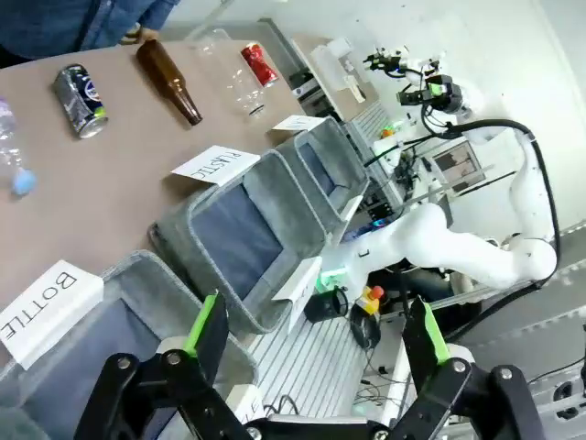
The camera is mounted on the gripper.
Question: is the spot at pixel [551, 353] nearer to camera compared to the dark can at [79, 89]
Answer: No.

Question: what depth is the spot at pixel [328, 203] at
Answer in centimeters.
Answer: 71.7 centimeters.

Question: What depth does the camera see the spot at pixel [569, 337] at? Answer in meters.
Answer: 2.208 meters.

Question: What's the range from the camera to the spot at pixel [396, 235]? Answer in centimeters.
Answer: 89.8 centimeters.

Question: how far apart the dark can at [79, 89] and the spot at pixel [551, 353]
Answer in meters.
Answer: 3.601 meters.

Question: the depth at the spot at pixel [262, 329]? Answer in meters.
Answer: 0.461 meters.

